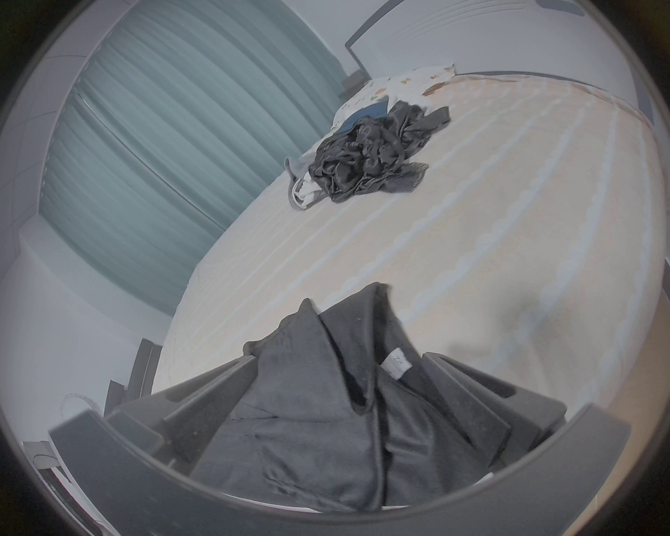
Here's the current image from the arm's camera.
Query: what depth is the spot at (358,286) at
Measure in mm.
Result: The depth is 218 millimetres.
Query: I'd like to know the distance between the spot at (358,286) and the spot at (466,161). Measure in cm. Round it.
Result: About 25 centimetres.
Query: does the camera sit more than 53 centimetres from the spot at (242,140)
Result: yes
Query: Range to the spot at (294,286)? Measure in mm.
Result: Close to 295 millimetres.
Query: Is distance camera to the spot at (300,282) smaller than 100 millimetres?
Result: no
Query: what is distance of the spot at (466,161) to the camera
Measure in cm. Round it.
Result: It's roughly 21 centimetres from the lens.
